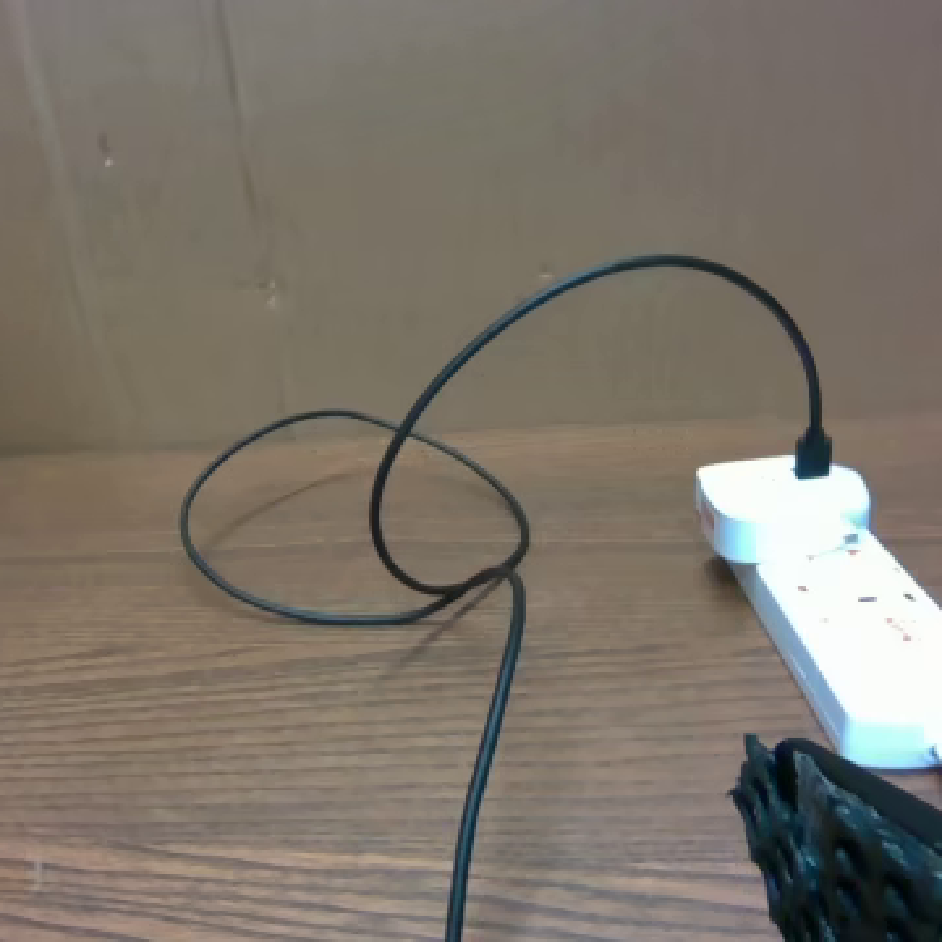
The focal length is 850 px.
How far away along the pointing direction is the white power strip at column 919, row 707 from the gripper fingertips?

Roughly 169 millimetres.

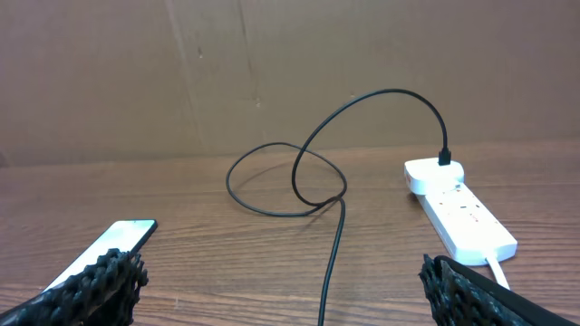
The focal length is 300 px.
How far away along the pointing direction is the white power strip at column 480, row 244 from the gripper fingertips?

Roughly 171 millimetres.

